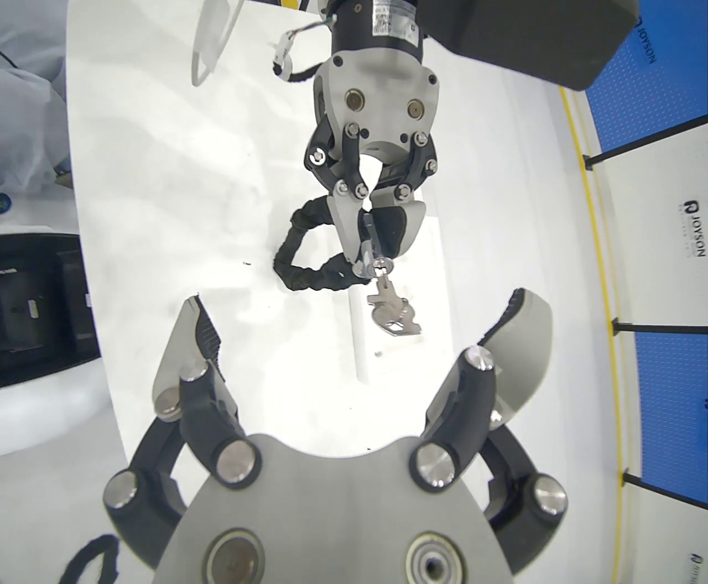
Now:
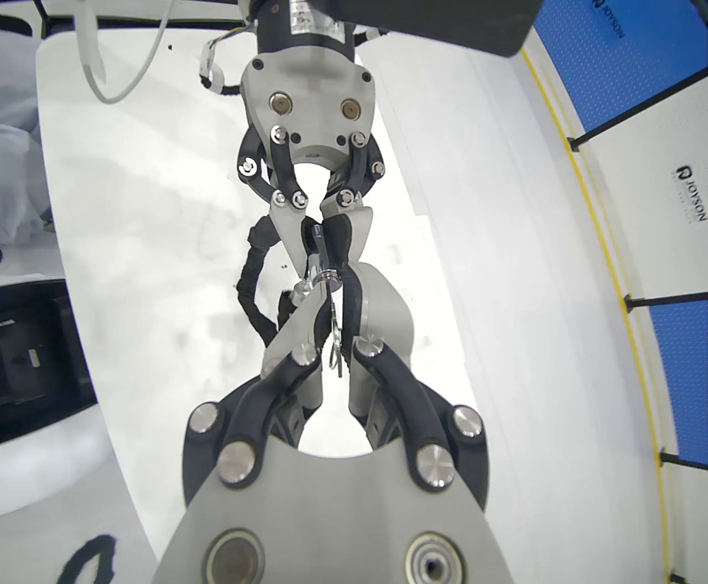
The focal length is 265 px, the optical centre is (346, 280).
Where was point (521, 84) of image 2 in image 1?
[546, 94]
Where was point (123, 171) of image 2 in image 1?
[148, 135]
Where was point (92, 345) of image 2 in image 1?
[103, 303]
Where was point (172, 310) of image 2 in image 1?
[184, 279]
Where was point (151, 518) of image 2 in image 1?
hidden
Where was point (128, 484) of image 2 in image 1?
[125, 440]
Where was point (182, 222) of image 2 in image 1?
[202, 193]
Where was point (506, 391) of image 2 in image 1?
hidden
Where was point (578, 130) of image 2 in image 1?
[595, 149]
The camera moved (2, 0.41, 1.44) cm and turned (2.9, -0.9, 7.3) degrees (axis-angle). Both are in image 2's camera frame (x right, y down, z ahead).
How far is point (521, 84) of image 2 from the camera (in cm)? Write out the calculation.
In image 1: (546, 94)
Lens distortion: too large to triangulate
Depth by eye ≈ 208.4 cm
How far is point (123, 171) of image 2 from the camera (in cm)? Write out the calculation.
In image 1: (148, 135)
Lens distortion: too large to triangulate
Depth by eye ≈ 38.1 cm
